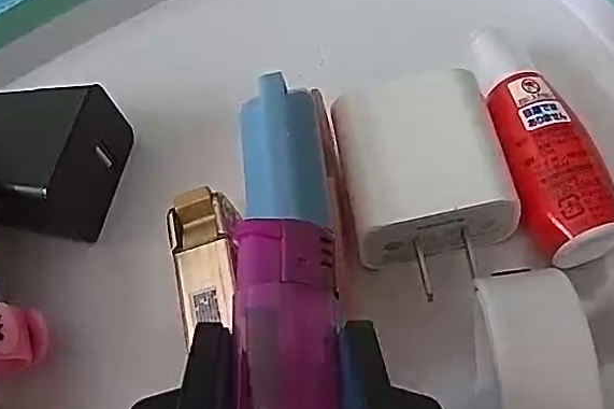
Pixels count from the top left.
1. Relative to the white charger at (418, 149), is steering to the left a move away from or toward it?
Away from
2. Suppose the white charger gets packed so it sits right over the gold lighter. In the photo, does the white charger move left or right?
Left
3. Pushing it toward the image centre, which direction does the gold lighter go: left or right?
Right
